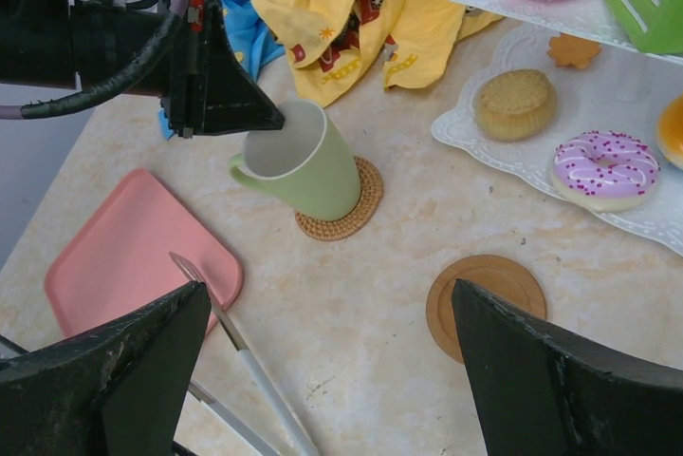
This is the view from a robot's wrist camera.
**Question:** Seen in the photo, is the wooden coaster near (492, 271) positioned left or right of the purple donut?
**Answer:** left

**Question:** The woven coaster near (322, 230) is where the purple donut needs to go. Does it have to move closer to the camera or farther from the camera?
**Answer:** farther

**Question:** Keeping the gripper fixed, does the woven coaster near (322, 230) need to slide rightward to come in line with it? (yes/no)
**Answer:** yes

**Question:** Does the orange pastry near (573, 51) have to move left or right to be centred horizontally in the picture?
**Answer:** left

